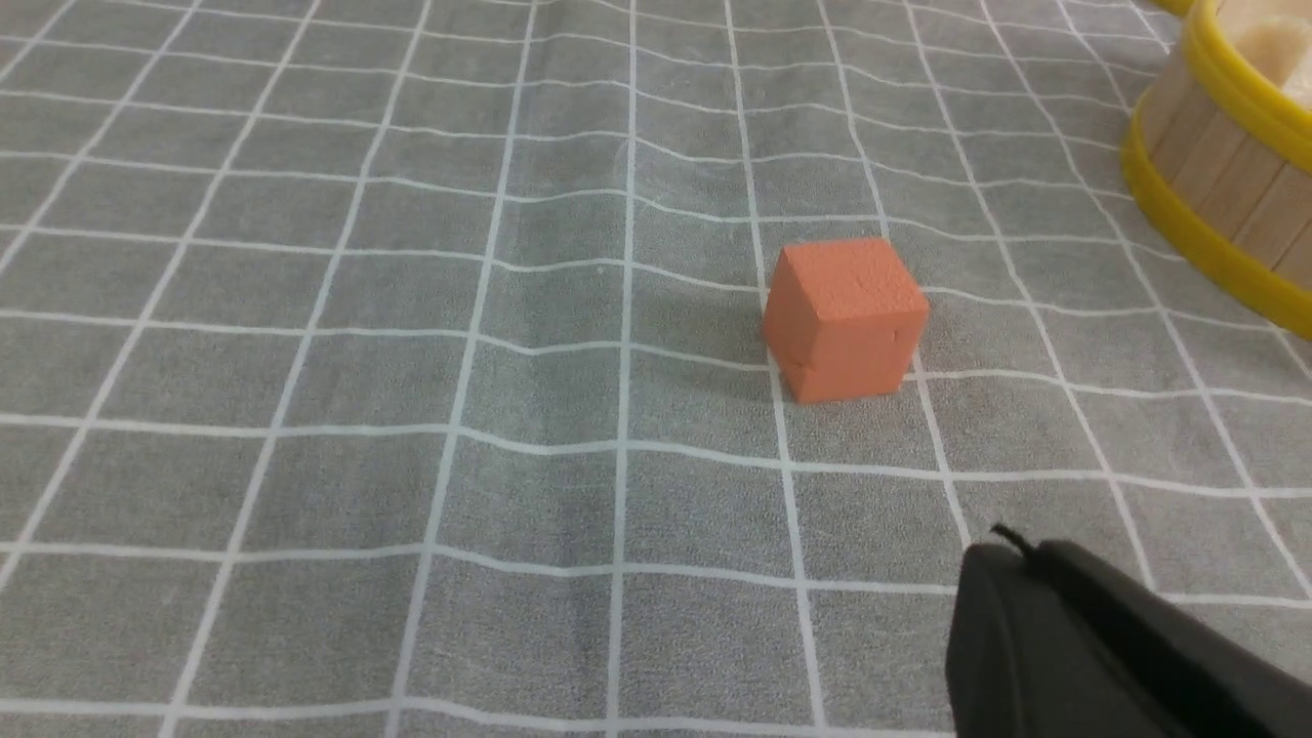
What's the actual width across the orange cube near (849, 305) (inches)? 2.0 in.
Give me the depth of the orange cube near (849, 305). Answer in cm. 26.8 cm.
